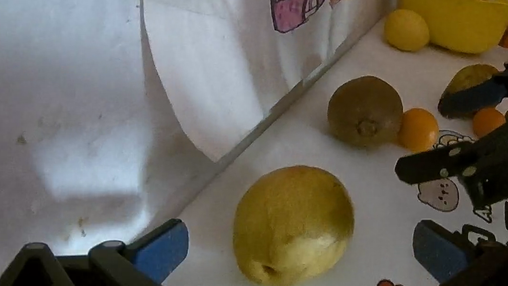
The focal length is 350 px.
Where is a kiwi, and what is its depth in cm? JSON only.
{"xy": [364, 113], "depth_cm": 24.1}
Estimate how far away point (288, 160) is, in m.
0.241
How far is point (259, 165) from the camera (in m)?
0.234
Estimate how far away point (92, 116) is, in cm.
11.8
